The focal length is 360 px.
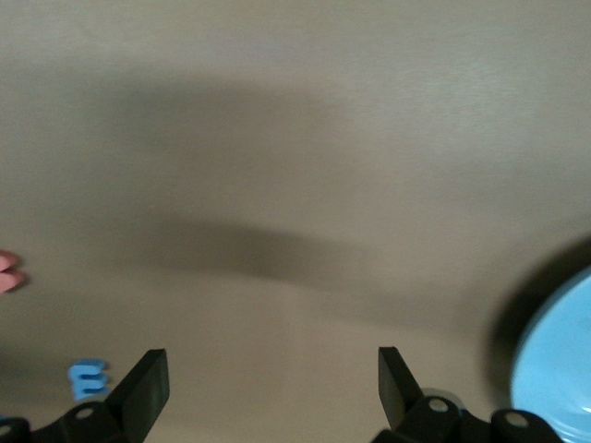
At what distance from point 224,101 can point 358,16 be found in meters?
0.088

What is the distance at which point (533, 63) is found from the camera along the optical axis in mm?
196

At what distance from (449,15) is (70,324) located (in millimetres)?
324

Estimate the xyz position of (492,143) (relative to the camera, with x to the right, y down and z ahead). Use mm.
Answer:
(116, -47, 211)

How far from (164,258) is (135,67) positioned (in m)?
0.122

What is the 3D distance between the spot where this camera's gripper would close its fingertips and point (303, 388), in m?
0.132

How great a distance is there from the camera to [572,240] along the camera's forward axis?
0.746 ft

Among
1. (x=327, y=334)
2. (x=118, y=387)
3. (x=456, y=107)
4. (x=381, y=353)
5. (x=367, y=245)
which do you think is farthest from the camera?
(x=327, y=334)

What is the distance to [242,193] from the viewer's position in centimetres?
22.8

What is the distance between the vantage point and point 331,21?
0.194 m

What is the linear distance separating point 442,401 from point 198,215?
0.178m

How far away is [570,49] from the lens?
19.3 cm

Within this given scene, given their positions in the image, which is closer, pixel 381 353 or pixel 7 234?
pixel 381 353

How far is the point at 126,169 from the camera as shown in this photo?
0.742 ft

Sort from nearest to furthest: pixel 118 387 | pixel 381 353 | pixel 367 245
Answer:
pixel 118 387
pixel 381 353
pixel 367 245

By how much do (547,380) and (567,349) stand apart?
0.092ft

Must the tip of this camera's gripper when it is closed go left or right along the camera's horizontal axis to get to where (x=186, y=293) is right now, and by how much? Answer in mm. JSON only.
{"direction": "left", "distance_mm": 68}

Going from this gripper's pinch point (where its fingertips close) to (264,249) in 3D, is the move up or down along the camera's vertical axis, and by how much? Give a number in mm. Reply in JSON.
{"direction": "up", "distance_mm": 42}

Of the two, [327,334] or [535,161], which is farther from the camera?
[327,334]

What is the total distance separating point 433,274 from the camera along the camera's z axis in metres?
0.240

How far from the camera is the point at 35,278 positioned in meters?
0.255

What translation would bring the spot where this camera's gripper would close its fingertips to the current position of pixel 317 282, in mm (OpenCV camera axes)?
(24, -19, 82)

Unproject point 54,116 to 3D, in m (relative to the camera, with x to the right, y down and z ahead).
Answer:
(-0.150, -0.065, 0.217)

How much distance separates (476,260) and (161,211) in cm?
21.1

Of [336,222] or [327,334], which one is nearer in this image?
[336,222]

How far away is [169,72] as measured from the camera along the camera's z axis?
206 mm

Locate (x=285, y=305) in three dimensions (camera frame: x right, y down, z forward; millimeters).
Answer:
(-8, 58, 253)
